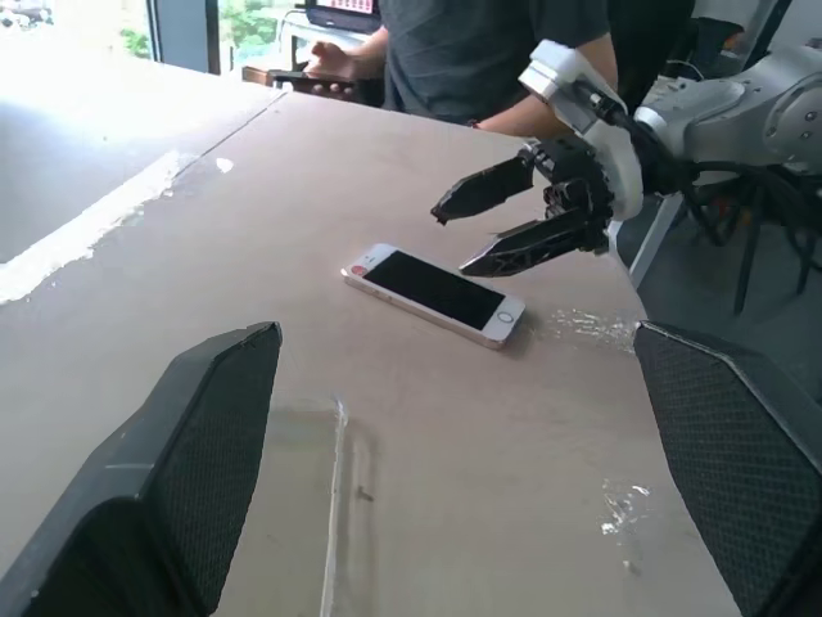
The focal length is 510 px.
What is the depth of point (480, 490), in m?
0.22
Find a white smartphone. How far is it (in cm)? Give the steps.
Position in the image: (441, 296)
Endpoints: (358, 259), (513, 327)
Apparent size = √((513 − 358)² + (327 − 259)²) = 169 px
Actual size ≈ 11.6 cm
Distance from the camera = focal length × actual size / apparent size = 510 × 11.6 / 169 = 35.0 cm
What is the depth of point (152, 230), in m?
0.34
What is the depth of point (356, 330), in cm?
30.0
